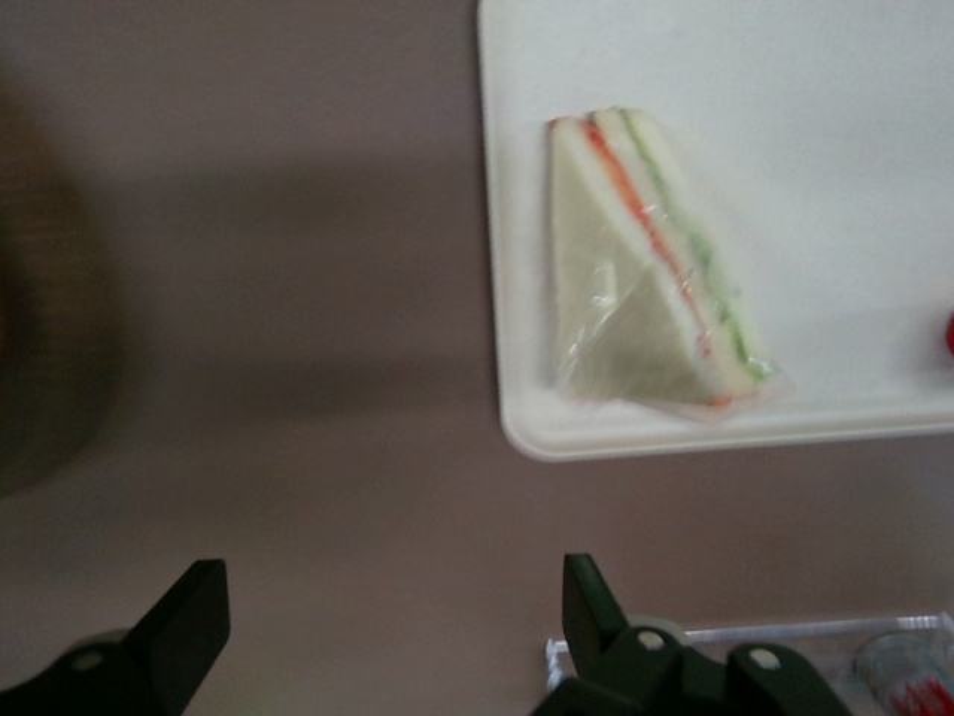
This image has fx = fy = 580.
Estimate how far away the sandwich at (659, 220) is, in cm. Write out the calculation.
True span: about 15.4 cm
Endpoints: (655, 122), (667, 402)
Span in the image = sqrt((667 - 655)^2 + (402 - 122)^2) = 280 px
Distance = focal length * true span / span in the image = 580 * 15.4 / 280 = 31.9 cm
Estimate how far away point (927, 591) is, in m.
0.422
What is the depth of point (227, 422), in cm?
35.0
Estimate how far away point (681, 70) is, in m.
0.275
